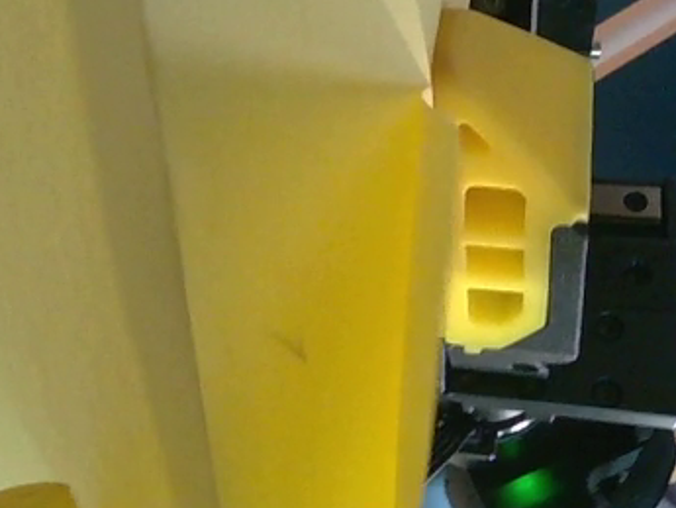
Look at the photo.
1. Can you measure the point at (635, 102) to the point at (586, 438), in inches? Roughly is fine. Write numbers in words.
Nineteen inches
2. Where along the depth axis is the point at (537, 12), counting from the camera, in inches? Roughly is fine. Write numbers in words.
Eight inches
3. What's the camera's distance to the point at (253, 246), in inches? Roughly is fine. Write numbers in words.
Four inches
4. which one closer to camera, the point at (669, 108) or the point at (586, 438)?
The point at (586, 438)
